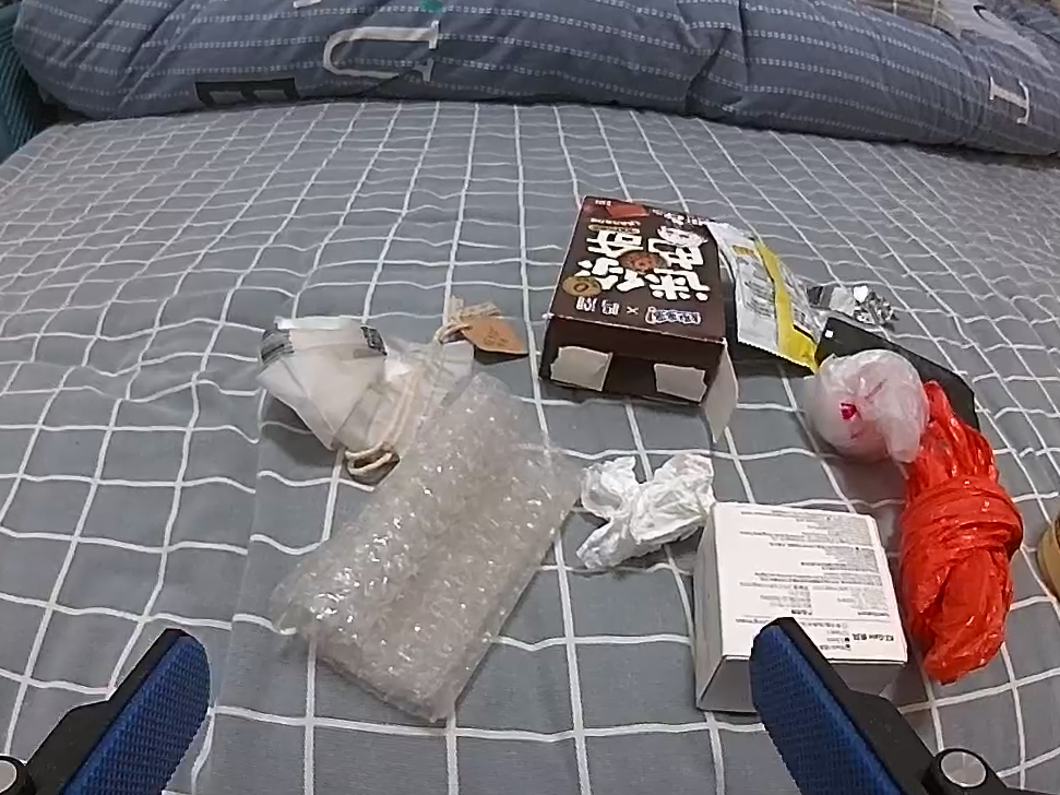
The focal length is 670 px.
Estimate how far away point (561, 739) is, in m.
0.22
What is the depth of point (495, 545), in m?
0.28
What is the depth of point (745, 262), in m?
0.37
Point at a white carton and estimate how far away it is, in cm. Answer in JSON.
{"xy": [770, 561], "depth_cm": 22.4}
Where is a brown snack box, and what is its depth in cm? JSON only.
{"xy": [636, 315], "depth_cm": 33.1}
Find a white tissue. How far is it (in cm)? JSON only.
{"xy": [643, 517], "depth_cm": 26.0}
